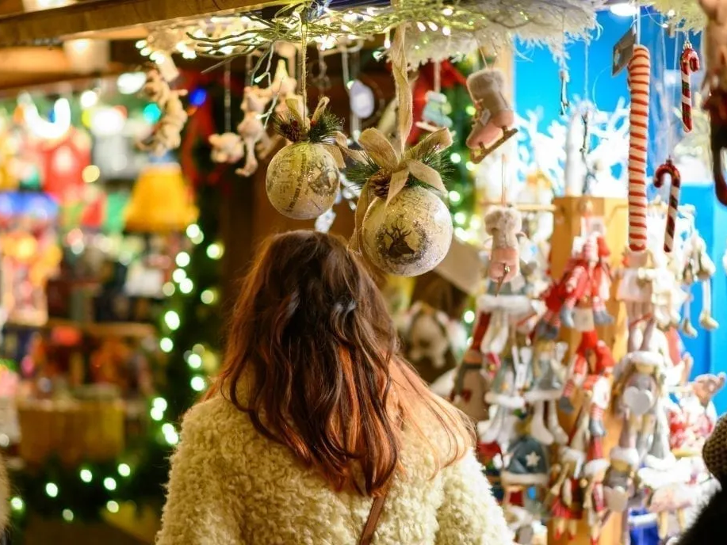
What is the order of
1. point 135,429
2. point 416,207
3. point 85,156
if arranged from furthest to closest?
point 85,156, point 135,429, point 416,207

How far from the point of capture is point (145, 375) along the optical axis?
17.6 ft

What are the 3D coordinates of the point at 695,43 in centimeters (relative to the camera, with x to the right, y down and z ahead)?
(88, -61, 272)

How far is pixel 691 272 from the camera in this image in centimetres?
248

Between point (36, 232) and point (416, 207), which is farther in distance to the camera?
point (36, 232)

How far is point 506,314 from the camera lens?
261 cm

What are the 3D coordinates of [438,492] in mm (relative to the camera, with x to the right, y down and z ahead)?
(128, 378, 1770)

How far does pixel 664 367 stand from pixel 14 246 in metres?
5.01

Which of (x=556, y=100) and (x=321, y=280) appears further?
(x=556, y=100)

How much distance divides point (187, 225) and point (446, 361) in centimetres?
162

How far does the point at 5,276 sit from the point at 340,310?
5.37 metres

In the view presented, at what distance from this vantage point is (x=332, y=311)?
5.72 feet

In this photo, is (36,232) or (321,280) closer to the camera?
(321,280)

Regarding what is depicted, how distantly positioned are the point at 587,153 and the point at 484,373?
2.04 feet

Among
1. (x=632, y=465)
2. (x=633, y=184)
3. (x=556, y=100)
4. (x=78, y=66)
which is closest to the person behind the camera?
(x=633, y=184)

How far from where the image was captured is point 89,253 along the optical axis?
5769 mm

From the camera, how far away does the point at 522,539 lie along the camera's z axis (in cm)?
257

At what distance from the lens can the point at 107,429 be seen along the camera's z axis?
5076 millimetres

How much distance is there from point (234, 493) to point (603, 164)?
1.39 metres

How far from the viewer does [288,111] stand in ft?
6.14

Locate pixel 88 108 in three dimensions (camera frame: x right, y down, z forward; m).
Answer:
(-1.63, -0.97, 6.11)

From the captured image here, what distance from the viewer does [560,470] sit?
8.38 feet

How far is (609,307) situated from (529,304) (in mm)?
200
